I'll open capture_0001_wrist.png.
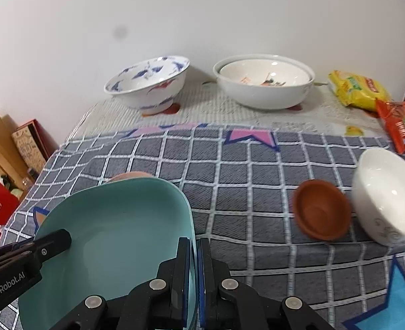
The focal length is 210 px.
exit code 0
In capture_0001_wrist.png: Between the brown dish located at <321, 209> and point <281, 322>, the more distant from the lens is the brown dish located at <321, 209>.
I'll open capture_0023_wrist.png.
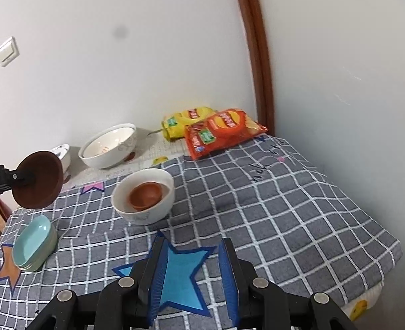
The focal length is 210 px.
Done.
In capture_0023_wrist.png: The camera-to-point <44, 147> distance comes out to 62 cm.
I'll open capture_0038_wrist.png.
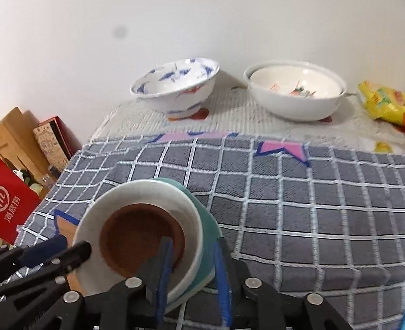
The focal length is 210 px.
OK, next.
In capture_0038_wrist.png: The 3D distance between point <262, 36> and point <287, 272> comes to 45 cm.
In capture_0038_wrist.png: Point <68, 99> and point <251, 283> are 73 cm apart.
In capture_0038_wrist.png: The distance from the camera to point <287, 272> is 16 cm.
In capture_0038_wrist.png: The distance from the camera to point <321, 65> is 39 cm.
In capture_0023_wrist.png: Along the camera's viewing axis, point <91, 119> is 64 cm out.
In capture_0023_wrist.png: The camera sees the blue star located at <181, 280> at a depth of 27 cm.
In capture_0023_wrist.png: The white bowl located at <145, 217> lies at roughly 33 cm from the camera.
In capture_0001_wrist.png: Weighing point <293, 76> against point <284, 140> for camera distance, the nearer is point <284, 140>.
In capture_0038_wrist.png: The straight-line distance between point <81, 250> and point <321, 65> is 55 cm.
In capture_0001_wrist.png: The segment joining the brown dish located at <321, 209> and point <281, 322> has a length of 18 cm.
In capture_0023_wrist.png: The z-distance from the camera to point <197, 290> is 25 cm.
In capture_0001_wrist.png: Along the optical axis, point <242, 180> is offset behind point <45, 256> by 15 cm.
